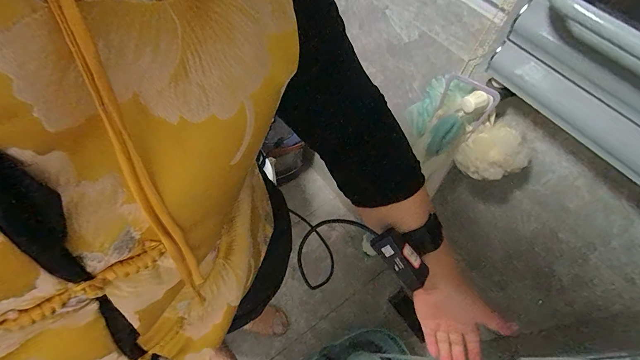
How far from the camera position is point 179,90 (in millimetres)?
173

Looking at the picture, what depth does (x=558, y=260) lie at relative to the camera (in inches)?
27.80

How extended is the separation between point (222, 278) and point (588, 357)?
1.061ft

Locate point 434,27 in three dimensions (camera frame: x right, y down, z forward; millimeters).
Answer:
(248, -332, 700)

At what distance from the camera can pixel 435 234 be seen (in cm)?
39.2

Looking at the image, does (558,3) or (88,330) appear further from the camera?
(558,3)

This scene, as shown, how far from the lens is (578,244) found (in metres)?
0.65

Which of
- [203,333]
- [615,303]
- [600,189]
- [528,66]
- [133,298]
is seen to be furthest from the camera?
[615,303]

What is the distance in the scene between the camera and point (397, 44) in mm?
768

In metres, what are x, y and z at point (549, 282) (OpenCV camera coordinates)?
(0.537, 0.239, 0.754)

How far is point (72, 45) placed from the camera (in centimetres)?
12.9

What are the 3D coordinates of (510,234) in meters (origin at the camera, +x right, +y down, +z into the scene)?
(0.462, 0.133, 0.782)

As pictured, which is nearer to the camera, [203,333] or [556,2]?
[203,333]

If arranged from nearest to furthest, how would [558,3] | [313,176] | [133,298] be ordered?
[133,298] < [558,3] < [313,176]

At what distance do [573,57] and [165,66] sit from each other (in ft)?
1.64

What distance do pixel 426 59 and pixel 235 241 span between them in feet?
1.97

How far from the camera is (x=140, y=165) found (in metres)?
0.17

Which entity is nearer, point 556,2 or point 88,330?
point 88,330

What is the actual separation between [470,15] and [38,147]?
800 mm

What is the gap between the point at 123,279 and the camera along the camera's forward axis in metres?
0.21

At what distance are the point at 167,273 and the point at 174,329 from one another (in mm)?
112

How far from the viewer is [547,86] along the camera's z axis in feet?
1.55

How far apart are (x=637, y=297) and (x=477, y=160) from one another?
0.40m
